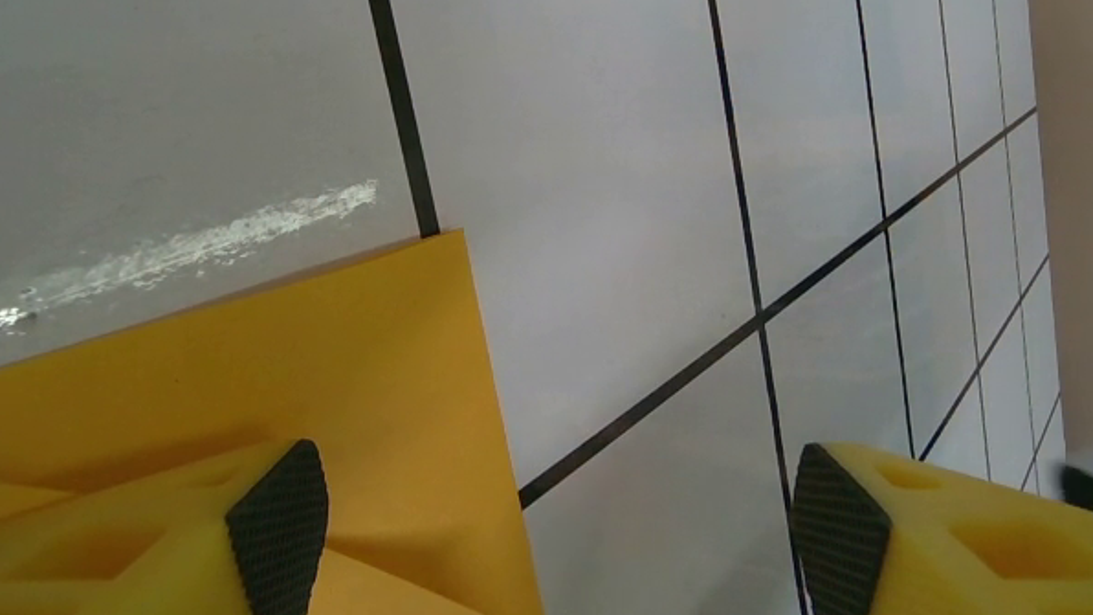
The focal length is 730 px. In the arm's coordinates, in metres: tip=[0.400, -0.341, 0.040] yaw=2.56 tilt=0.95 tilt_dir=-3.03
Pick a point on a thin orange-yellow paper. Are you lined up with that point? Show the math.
Thin orange-yellow paper: at (362, 360)
Going straight down, the gripper lands at: (419, 438)
Error right in the picture ≈ -0.010 m
Error up in the picture ≈ 0.013 m
Picture right, in the arm's axes = (cos(yaw), sin(yaw)) = (cos(2.56), sin(2.56)) = (-0.836, 0.549)
Picture up, in the arm's axes = (-sin(yaw), cos(yaw)) = (-0.549, -0.836)
Move = error right × picture right + error up × picture up = -0.010 × (-0.836, 0.549) + 0.013 × (-0.549, -0.836) = (0.001, -0.016) m
New position = tip + move = (0.400, -0.341) + (0.001, -0.016) = (0.401, -0.357) m
Distance to move = √(0.001² + (-0.016)²) = 0.016 m
Lined up (within 0.02 m)? 0.016 < 0.02, so yes
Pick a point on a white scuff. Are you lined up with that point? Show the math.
White scuff: at (215, 246)
Going straight down, the gripper lands at: (419, 438)
Error right in the picture ≈ -0.032 m
Error up in the picture ≈ 0.029 m
Picture right, in the arm's axes = (cos(yaw), sin(yaw)) = (cos(2.56), sin(2.56)) = (-0.836, 0.549)
Picture up, in the arm's axes = (-sin(yaw), cos(yaw)) = (-0.549, -0.836)
Move = error right × picture right + error up × picture up = -0.032 × (-0.836, 0.549) + 0.029 × (-0.549, -0.836) = (0.011, -0.042) m
New position = tip + move = (0.400, -0.341) + (0.011, -0.042) = (0.411, -0.383) m
Distance to move = √(0.011² + (-0.042)²) = 0.043 m
Lined up (within 0.02 m)? 0.043 ≥ 0.02, so no
